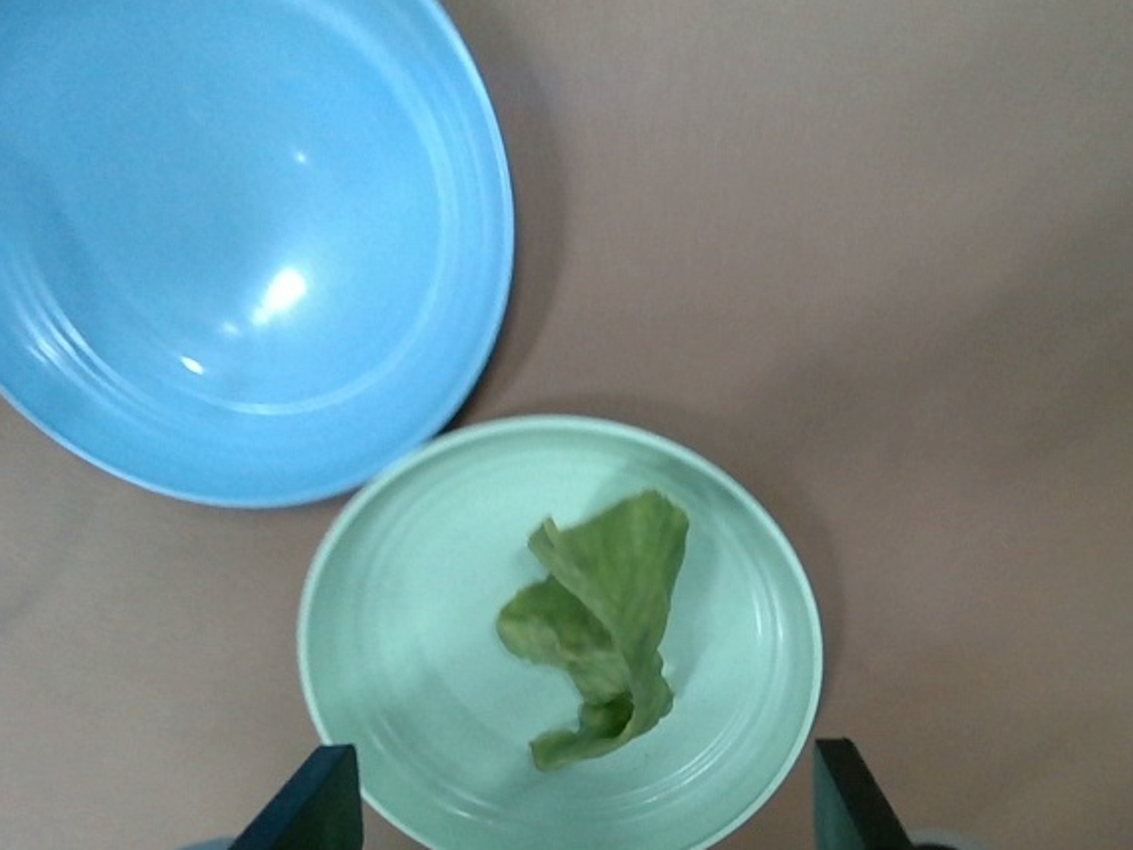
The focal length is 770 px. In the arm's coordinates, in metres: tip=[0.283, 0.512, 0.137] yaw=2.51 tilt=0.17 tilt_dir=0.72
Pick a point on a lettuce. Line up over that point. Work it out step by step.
Lettuce: at (596, 630)
Going straight down, the gripper lands at: (614, 574)
Gap right in the picture: about -0.007 m
Gap up in the picture: about -0.023 m
Picture right, in the arm's axes = (cos(yaw), sin(yaw)) = (cos(2.51), sin(2.51)) = (-0.807, 0.590)
Picture up, in the arm's axes = (-sin(yaw), cos(yaw)) = (-0.590, -0.807)
Move = gap right * picture right + gap up * picture up = -0.007 * (-0.807, 0.590) + (-0.023) * (-0.590, -0.807) = (0.019, 0.014) m
Target = tip + move = (0.283, 0.512) + (0.019, 0.014) = (0.302, 0.526) m
Length of the move = sqrt(0.019^2 + 0.014^2) = 0.024 m
Lined up already (within 0.02 m)? 0.024 >= 0.02, so no
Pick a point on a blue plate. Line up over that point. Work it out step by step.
Blue plate: at (237, 229)
Going straight down, the gripper lands at: (614, 574)
Gap right in the picture: about -0.126 m
Gap up in the picture: about 0.111 m
Picture right, in the arm's axes = (cos(yaw), sin(yaw)) = (cos(2.51), sin(2.51)) = (-0.807, 0.590)
Picture up, in the arm's axes = (-sin(yaw), cos(yaw)) = (-0.590, -0.807)
Move = gap right * picture right + gap up * picture up = -0.126 * (-0.807, 0.590) + 0.111 * (-0.590, -0.807) = (0.036, -0.164) m
Target = tip + move = (0.283, 0.512) + (0.036, -0.164) = (0.319, 0.348) m
Length of the move = sqrt(0.036^2 + (-0.164)^2) = 0.168 m
Lined up already (within 0.02 m)? 0.168 >= 0.02, so no
